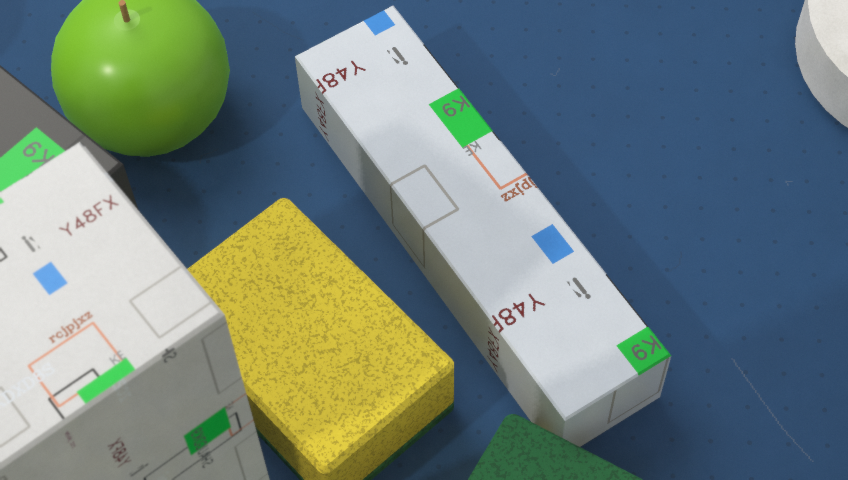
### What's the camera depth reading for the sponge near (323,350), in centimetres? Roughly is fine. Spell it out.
fifty-six centimetres

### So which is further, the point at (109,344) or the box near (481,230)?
the box near (481,230)

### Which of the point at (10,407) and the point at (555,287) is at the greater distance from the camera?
the point at (555,287)

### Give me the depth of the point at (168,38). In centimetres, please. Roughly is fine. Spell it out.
sixty centimetres

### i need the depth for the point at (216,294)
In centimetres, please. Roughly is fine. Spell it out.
fifty-seven centimetres

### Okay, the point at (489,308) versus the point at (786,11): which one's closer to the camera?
the point at (489,308)

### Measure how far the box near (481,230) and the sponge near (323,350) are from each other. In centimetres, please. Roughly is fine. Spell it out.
seven centimetres

